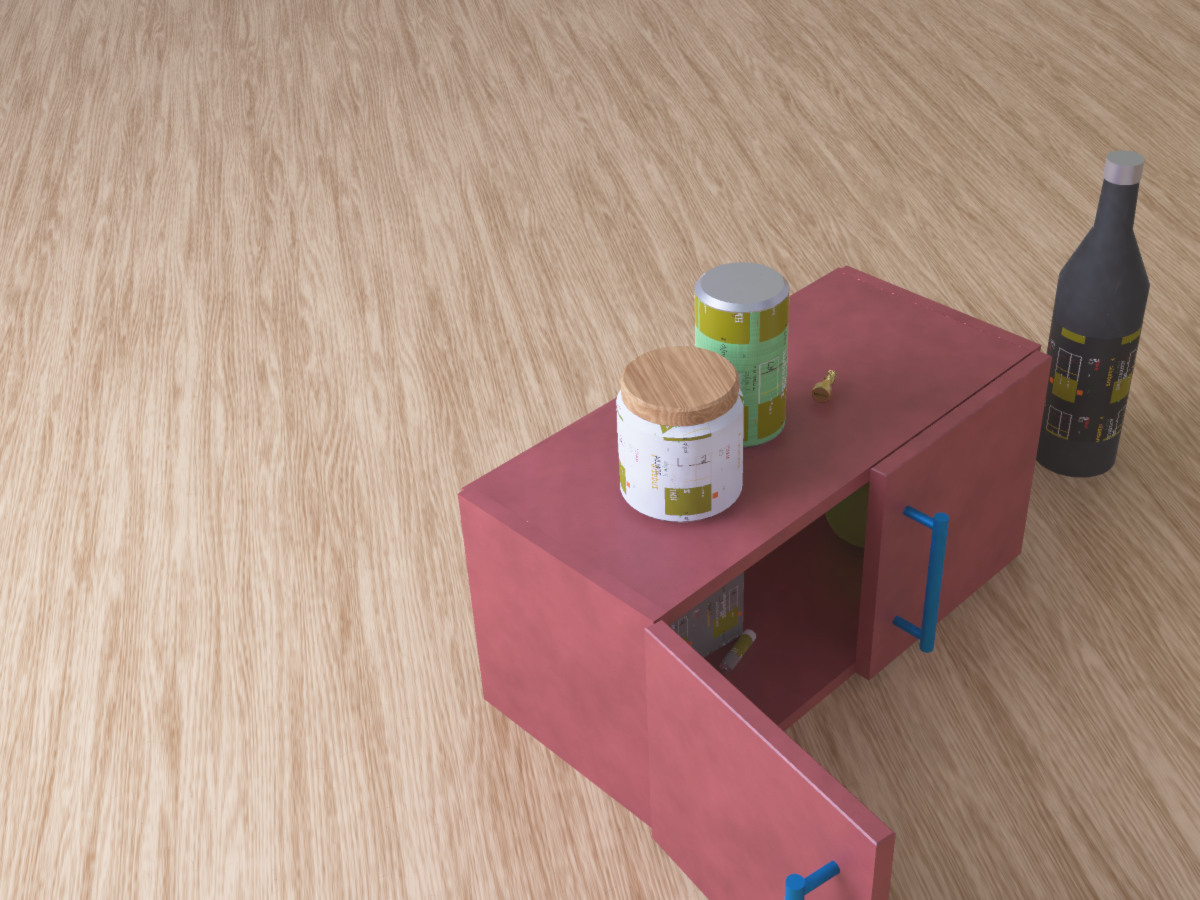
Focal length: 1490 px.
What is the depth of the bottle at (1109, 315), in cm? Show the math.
Actual size ≈ 7.5 cm
Endpoints: (1054, 304), (1142, 322)
Apparent size = sqrt((1142 - 1054)^2 + (322 - 304)^2) = 90 px
Distance = focal length * actual size / apparent size = 1490 * 7.5 / 90 = 124.2 cm
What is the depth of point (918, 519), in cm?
108.4
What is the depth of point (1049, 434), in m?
1.36
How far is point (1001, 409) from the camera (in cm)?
114.0
